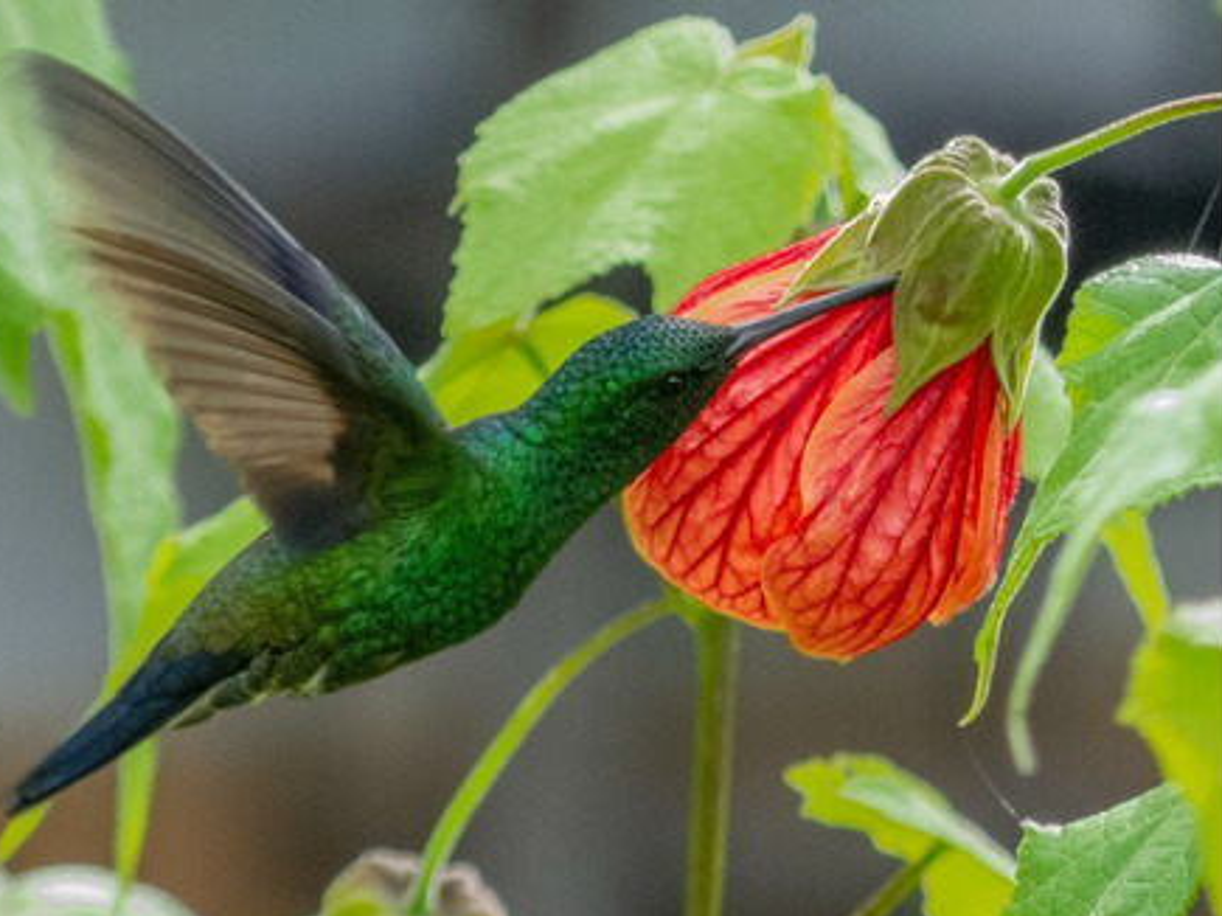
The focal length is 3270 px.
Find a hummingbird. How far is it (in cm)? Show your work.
Location: (335, 436)
Opposite edges: (23, 66), (546, 554)
Size in pixels = sqrt((546 - 23)^2 + (554 - 66)^2) = 715 px
Actual size ≈ 7.9 cm
Distance from the camera = focal length * actual size / size in pixels = 3270 * 7.9 / 715 = 36.1 cm
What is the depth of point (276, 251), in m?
0.35
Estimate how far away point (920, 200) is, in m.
0.38
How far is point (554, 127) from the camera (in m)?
0.46
